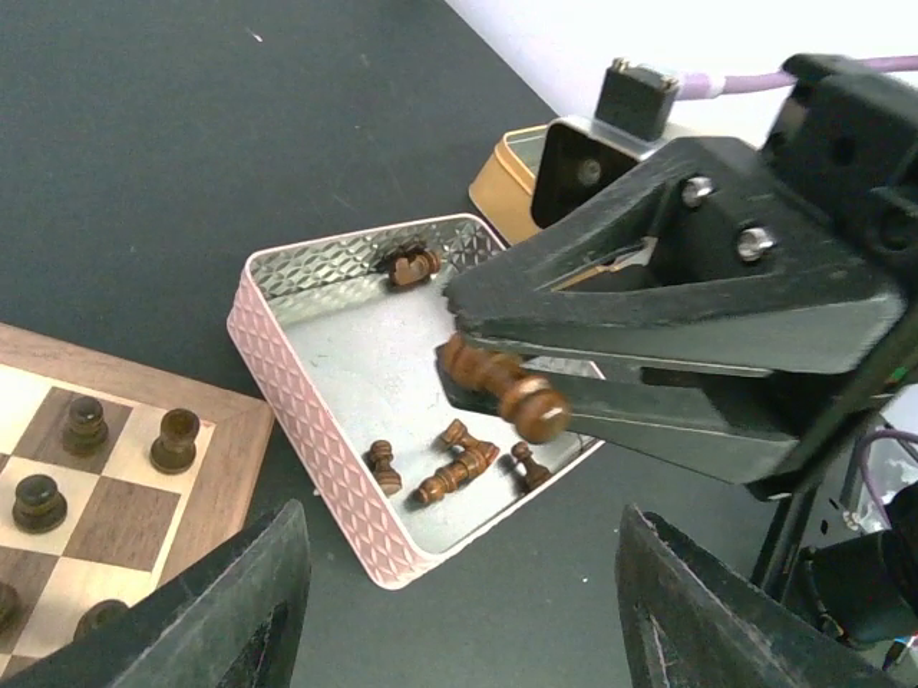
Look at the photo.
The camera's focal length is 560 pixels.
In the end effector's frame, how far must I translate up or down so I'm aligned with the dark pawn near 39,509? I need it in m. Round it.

0.05 m down

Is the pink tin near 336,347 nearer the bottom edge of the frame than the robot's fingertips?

no

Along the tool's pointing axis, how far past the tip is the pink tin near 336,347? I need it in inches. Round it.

around 9 in

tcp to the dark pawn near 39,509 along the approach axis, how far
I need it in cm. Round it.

around 7 cm

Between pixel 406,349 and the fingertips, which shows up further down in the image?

the fingertips

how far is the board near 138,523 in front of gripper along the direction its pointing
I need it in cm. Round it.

around 9 cm

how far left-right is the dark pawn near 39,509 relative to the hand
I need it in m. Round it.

0.14 m left

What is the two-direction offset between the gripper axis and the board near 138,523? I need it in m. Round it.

0.12 m left, 0.08 m down

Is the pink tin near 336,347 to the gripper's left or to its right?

left

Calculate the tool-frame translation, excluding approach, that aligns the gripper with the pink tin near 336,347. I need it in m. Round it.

0.07 m left, 0.07 m down

